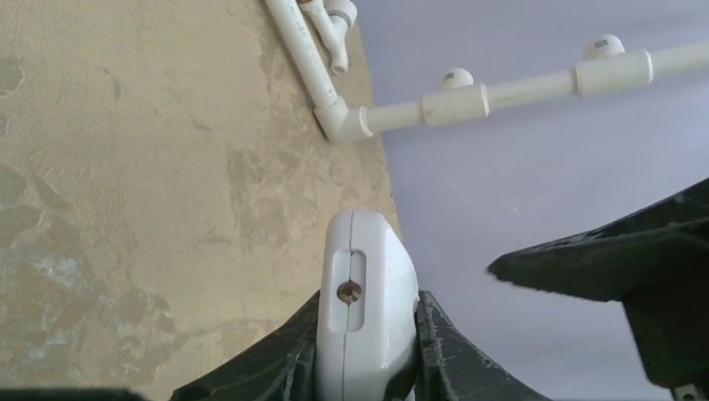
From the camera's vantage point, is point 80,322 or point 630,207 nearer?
point 80,322

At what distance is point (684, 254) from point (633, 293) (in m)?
0.033

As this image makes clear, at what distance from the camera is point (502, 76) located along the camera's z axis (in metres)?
0.718

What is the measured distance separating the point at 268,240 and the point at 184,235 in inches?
3.73

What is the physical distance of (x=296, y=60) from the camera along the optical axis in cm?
48.9

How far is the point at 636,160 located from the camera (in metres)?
0.665

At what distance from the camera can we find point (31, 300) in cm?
22.5

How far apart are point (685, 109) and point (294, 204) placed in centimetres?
55.9

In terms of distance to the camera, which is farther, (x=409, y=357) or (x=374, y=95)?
(x=374, y=95)

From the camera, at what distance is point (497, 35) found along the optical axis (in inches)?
28.11

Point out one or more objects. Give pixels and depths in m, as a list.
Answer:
- white remote control [366, 334]: 0.097 m

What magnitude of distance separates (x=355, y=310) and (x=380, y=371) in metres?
0.014

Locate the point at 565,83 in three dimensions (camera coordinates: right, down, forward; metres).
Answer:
(0.198, -0.109, 0.443)

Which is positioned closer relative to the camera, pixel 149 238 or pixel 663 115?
pixel 149 238

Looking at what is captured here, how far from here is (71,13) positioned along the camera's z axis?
27.4 centimetres

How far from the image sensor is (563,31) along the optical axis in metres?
0.682

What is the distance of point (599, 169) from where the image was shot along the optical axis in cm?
68.4

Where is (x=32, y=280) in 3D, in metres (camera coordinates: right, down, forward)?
(-0.140, 0.036, 0.227)
